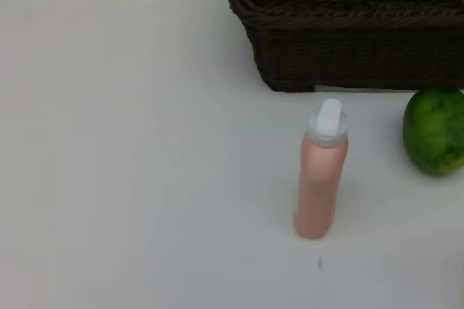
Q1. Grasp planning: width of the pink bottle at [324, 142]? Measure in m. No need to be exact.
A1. 0.03

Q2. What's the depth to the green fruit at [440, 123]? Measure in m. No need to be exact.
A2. 0.44

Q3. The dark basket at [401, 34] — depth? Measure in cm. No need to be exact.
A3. 47

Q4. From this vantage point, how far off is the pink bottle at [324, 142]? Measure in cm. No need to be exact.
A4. 35

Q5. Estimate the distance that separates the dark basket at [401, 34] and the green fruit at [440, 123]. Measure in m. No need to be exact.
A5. 0.09

